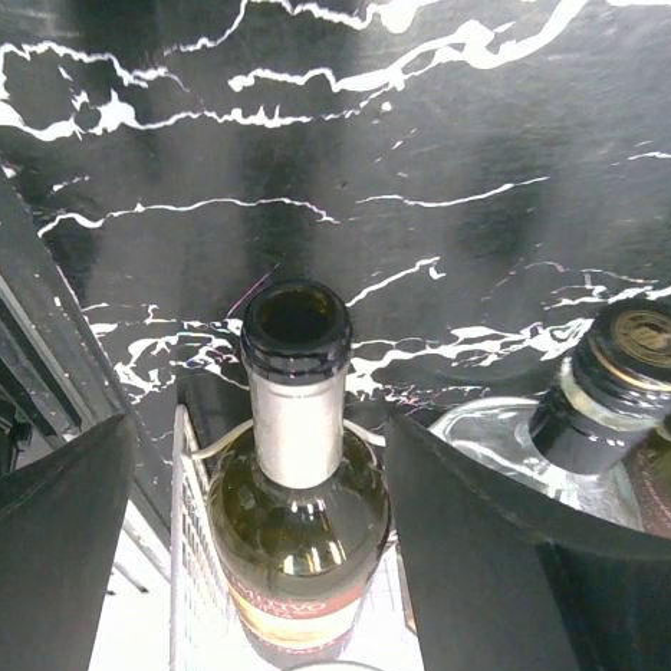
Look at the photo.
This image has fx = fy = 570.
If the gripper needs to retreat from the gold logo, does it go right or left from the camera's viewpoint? Left.
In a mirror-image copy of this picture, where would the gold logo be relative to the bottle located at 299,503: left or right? Left.
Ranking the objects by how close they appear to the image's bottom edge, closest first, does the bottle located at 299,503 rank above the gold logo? Yes.
